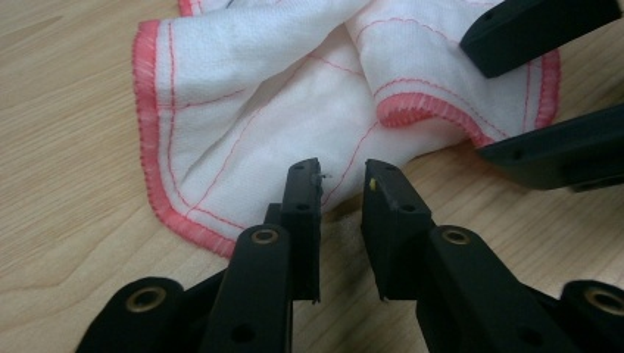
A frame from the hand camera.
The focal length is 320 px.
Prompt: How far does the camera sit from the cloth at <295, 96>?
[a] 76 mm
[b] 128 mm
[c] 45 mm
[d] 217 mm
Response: b

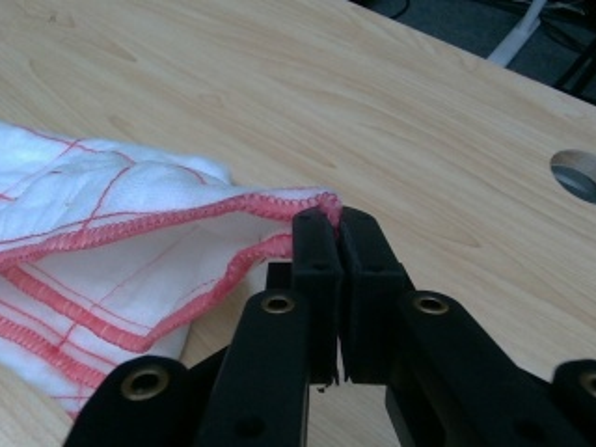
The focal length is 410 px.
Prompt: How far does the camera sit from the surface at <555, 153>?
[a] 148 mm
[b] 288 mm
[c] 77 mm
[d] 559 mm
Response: b

